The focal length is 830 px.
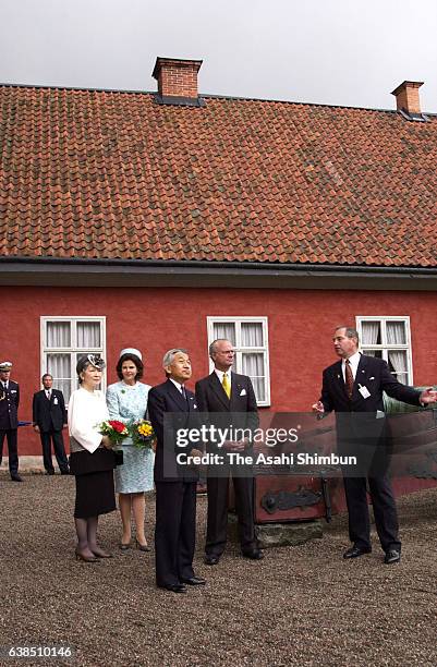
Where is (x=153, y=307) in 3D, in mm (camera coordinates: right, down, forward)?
(-1139, -446, 14453)

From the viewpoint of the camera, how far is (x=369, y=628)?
15.2 ft

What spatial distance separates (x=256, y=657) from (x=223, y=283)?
35.2 feet

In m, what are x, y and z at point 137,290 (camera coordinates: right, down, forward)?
(-1.40, -0.75, 14.43)

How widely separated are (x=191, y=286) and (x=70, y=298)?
2.11m

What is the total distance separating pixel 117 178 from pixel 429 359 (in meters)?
6.87

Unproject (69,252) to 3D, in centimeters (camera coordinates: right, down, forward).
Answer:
(-246, -134, 1369)

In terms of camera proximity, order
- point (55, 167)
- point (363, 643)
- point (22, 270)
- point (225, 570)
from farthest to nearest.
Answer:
point (55, 167) → point (22, 270) → point (225, 570) → point (363, 643)

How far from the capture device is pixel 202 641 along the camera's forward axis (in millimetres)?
4465

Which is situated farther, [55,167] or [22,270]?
[55,167]

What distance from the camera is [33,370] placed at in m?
14.0

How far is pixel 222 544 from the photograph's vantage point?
6719 mm

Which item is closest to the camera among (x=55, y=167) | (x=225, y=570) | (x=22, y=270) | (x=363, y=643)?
(x=363, y=643)

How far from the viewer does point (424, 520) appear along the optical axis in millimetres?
8336

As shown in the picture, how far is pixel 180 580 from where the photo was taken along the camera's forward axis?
578 cm

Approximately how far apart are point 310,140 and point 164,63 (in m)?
3.84

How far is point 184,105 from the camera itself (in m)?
18.8

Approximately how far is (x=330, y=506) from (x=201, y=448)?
1774 mm

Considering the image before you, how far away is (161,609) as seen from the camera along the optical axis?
5129 millimetres

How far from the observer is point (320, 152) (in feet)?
59.1

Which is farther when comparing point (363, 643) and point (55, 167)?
point (55, 167)

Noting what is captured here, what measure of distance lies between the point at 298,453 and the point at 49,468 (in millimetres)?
7092

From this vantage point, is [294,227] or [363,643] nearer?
[363,643]
